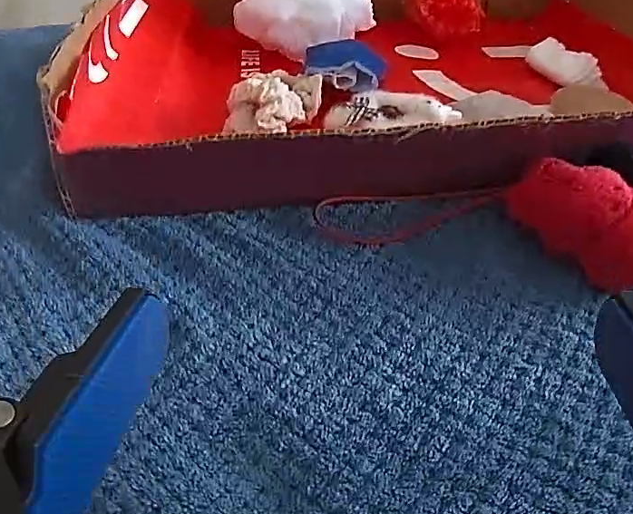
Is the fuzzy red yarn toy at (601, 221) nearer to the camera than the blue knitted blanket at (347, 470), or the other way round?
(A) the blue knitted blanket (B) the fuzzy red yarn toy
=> A
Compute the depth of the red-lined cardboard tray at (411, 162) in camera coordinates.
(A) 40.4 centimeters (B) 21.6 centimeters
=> B
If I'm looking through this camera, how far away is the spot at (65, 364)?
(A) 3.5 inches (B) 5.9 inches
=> A
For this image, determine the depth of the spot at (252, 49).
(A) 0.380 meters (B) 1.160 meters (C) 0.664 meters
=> A
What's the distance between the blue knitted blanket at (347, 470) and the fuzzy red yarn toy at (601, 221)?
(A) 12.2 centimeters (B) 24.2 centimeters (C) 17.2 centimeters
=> A
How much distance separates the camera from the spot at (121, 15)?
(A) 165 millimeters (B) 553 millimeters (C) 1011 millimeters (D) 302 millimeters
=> D
